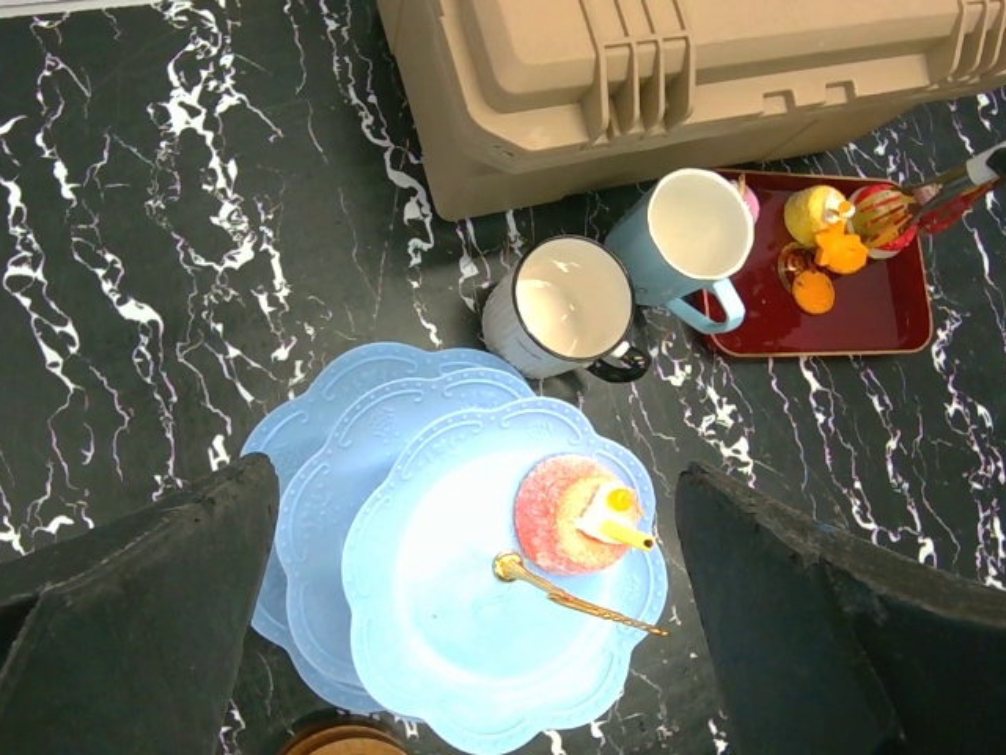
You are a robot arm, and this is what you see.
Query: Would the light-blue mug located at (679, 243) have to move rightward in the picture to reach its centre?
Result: no
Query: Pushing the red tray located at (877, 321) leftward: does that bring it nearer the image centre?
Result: yes
